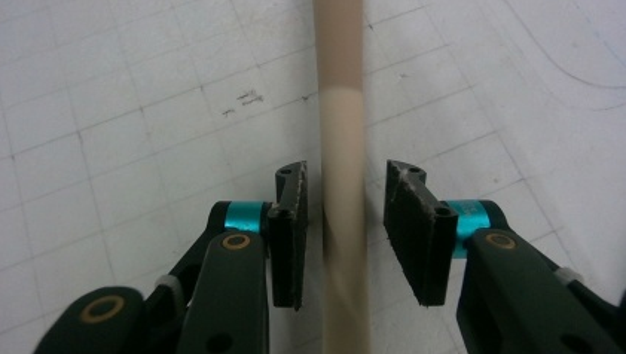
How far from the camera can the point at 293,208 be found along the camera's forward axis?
68 mm

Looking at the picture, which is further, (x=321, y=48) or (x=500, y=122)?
(x=500, y=122)

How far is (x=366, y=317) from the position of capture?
90mm

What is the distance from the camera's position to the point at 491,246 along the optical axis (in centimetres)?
6.6

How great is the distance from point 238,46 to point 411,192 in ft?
0.30

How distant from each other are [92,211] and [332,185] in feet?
0.28

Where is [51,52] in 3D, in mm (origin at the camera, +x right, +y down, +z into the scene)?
(-105, -50, 129)

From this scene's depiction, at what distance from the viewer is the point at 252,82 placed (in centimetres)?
12.3

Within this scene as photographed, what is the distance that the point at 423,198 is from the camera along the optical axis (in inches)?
2.85

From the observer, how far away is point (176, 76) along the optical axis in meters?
0.12

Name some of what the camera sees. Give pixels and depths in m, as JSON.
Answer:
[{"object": "handle", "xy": [338, 147], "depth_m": 0.092}]

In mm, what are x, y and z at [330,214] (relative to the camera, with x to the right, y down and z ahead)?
(5, 11, 90)

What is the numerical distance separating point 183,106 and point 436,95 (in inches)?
3.73

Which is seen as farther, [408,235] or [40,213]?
[40,213]

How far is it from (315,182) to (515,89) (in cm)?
8.2

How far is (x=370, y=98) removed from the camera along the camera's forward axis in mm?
120

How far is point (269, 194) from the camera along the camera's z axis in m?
0.11

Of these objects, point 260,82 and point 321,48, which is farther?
point 260,82
